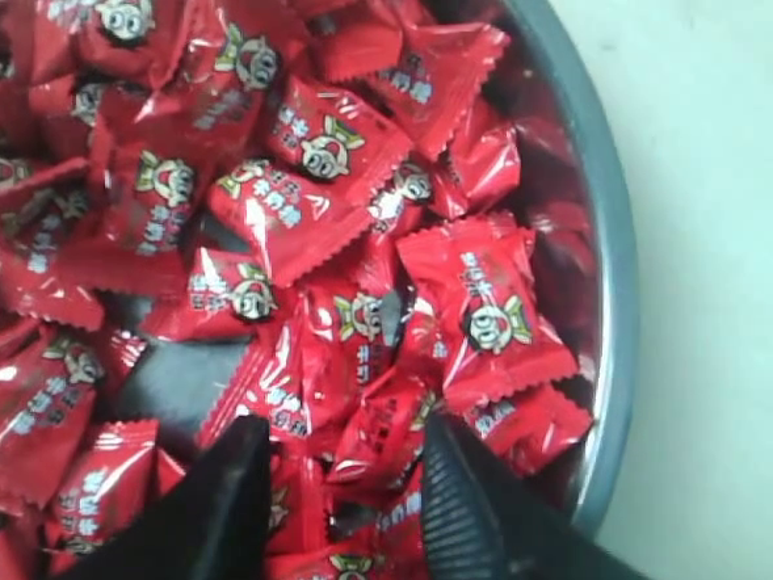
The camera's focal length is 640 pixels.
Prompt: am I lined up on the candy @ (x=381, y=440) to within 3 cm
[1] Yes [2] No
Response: [1] Yes

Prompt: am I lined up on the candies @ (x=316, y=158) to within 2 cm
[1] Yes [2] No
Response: [2] No

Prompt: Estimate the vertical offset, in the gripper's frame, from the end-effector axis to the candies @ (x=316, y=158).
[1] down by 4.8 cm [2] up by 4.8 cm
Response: [2] up by 4.8 cm

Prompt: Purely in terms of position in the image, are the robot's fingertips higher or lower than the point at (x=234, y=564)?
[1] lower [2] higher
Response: [2] higher

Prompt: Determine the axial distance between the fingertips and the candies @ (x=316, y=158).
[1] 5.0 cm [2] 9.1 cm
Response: [1] 5.0 cm

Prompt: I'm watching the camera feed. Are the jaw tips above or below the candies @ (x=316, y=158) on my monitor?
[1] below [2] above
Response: [1] below

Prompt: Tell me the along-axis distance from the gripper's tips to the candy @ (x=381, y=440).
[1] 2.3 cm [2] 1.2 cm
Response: [1] 2.3 cm

